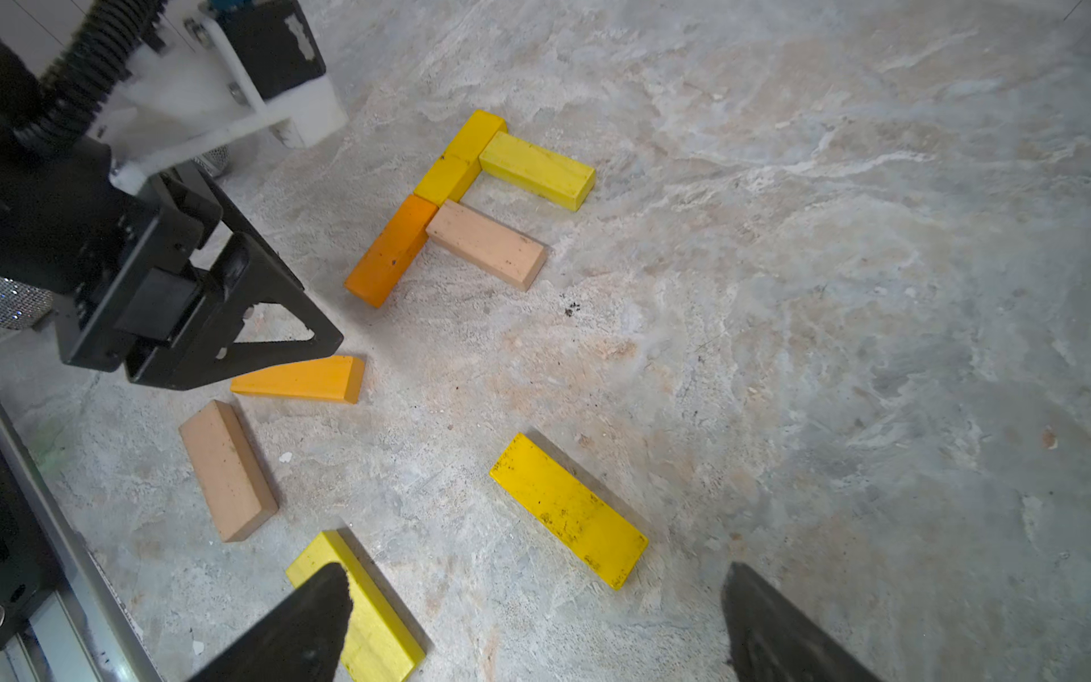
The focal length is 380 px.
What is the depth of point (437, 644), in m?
0.216
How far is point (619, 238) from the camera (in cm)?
28.3
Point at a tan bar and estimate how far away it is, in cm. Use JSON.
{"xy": [487, 242], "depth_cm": 28.3}
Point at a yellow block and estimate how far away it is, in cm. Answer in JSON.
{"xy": [566, 510], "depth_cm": 21.4}
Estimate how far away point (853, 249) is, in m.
0.252
